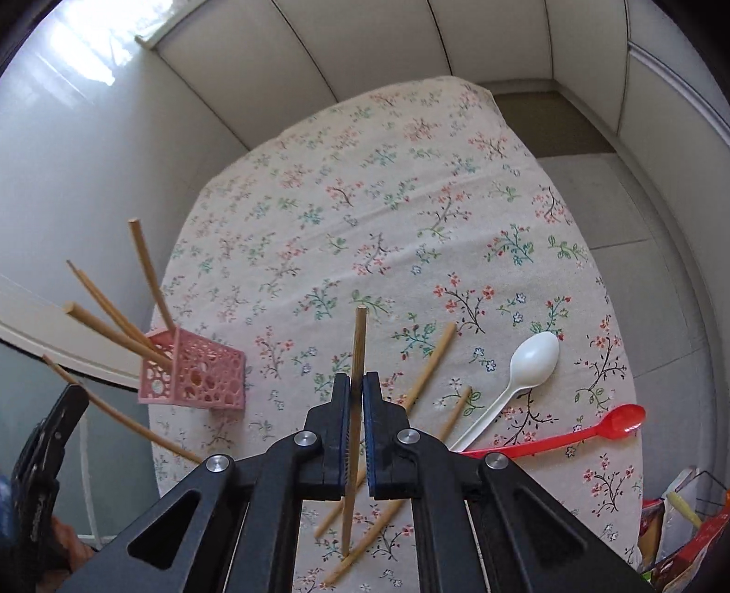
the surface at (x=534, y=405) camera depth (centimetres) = 19
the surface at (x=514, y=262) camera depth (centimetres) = 24
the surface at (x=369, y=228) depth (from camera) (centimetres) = 32
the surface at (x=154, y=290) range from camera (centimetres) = 18
